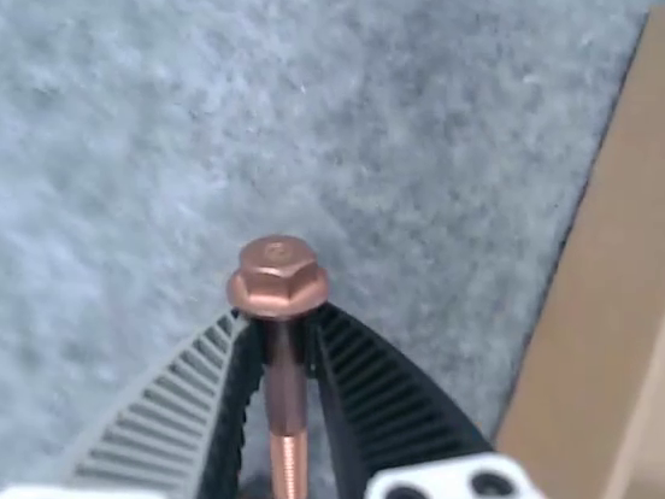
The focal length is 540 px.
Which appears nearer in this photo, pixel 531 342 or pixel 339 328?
pixel 339 328

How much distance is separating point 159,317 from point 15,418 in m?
0.040

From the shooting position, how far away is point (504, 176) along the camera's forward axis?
16.1 centimetres

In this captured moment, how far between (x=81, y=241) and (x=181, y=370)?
50 mm

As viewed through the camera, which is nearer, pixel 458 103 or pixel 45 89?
pixel 45 89

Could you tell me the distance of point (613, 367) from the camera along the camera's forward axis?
0.444ft

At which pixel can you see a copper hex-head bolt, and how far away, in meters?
(278, 286), 0.105 meters

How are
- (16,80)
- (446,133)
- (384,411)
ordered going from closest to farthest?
(384,411) → (16,80) → (446,133)

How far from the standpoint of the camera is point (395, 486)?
0.247ft

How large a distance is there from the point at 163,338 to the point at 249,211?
39 mm

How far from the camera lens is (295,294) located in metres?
0.107

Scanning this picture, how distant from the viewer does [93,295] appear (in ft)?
0.431

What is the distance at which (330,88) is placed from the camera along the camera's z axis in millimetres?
146

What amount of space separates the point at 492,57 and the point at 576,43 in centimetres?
2.9

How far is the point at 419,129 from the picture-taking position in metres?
0.154

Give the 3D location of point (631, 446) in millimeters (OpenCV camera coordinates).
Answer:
(69, 45, 126)

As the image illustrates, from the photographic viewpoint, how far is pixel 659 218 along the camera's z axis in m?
0.138

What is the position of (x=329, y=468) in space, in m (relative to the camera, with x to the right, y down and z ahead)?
(-0.001, 0.060, 0.150)
